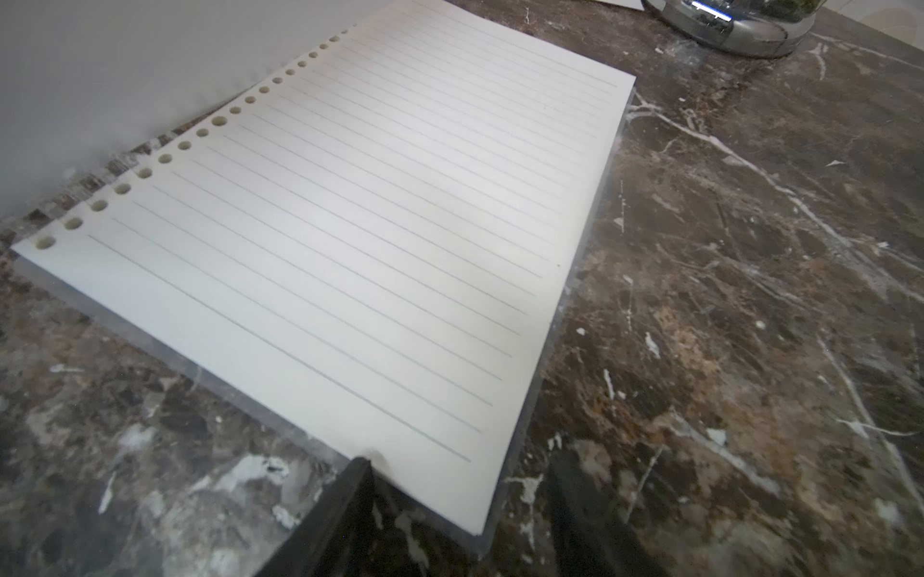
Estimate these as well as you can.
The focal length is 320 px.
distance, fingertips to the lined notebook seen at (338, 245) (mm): 89
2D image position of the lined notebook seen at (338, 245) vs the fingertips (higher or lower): higher
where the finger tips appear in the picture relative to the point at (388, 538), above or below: above
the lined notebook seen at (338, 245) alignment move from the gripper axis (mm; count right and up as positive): [-50, 44]
